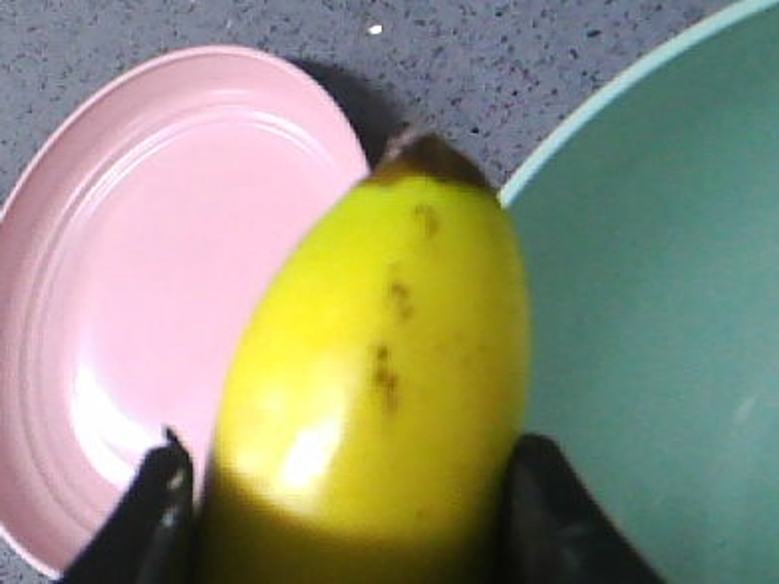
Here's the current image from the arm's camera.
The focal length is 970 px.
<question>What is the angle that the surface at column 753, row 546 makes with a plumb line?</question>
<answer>Roughly 72°.</answer>
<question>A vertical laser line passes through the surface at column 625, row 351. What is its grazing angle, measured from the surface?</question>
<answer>Roughly 31°.</answer>
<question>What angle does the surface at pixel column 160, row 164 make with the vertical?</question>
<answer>Roughly 79°.</answer>
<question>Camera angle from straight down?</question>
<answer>Roughly 34°.</answer>
